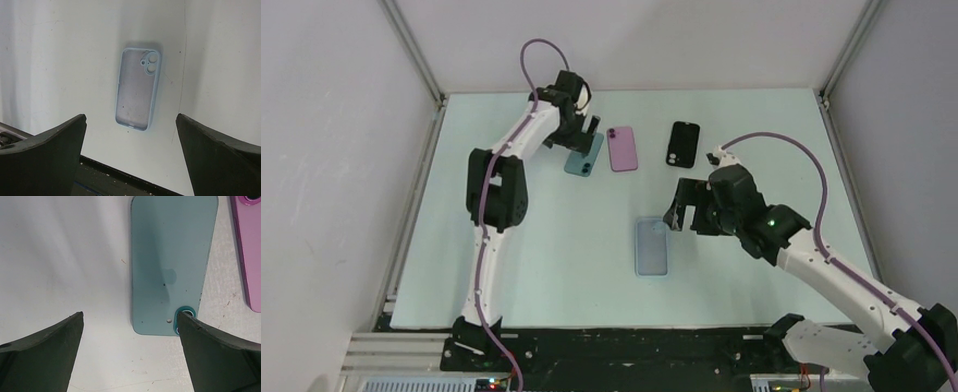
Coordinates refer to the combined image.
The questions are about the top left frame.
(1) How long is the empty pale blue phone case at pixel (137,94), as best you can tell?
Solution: approx. 6.0 inches
